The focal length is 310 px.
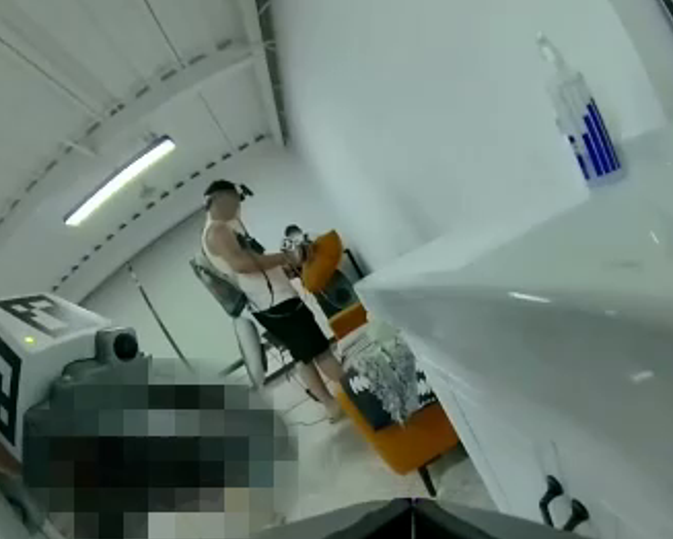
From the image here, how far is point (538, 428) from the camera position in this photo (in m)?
0.177

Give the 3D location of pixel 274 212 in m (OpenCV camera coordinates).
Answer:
(-0.768, -0.706, 4.053)

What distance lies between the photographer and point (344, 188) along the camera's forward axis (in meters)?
2.504

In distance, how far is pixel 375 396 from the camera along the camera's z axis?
82.3 cm

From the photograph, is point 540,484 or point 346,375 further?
point 346,375

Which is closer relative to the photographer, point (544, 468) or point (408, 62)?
point (544, 468)

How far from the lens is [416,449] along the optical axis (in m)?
0.836

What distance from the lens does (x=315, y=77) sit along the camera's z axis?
1838mm

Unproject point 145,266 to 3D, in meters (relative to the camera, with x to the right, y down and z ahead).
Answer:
(-2.419, -0.123, 3.904)

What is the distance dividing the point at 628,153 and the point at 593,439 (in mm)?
485

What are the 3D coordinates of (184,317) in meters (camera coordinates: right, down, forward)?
(-1.907, 0.530, 3.855)

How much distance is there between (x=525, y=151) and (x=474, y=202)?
0.315 metres

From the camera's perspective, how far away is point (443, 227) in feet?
4.113

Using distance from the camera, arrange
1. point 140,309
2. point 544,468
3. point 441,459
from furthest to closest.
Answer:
point 140,309 > point 441,459 > point 544,468

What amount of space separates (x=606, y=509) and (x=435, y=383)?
0.356 metres

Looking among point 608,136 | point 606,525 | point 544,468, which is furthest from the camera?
point 608,136

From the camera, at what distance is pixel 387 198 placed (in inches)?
67.51

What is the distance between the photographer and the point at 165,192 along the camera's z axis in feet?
13.070

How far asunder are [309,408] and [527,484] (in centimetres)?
227.6

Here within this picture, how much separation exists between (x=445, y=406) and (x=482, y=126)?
0.701 meters

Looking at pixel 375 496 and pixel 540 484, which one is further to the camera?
pixel 375 496

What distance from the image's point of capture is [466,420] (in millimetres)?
400

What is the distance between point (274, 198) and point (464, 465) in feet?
12.289
